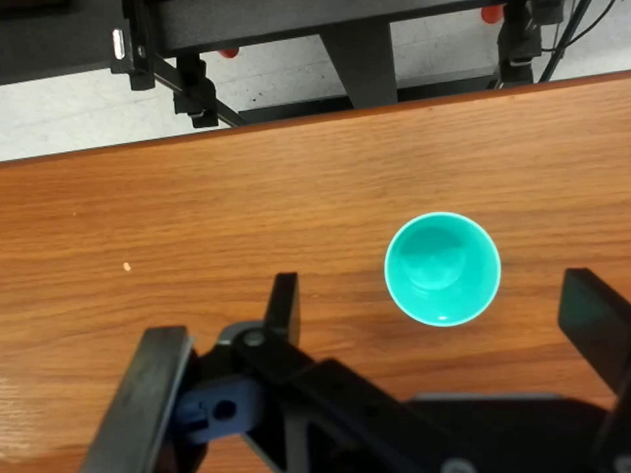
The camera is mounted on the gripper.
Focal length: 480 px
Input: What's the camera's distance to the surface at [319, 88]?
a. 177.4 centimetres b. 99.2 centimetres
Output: b. 99.2 centimetres
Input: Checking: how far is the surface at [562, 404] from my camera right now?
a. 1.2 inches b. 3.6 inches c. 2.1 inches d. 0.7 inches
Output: b. 3.6 inches
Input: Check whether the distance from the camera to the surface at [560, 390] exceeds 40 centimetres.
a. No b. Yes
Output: a. No
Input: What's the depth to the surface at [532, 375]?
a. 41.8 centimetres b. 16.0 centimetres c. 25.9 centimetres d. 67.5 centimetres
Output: c. 25.9 centimetres
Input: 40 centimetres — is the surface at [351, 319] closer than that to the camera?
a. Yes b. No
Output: a. Yes
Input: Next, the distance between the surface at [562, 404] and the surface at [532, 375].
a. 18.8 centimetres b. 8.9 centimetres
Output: a. 18.8 centimetres
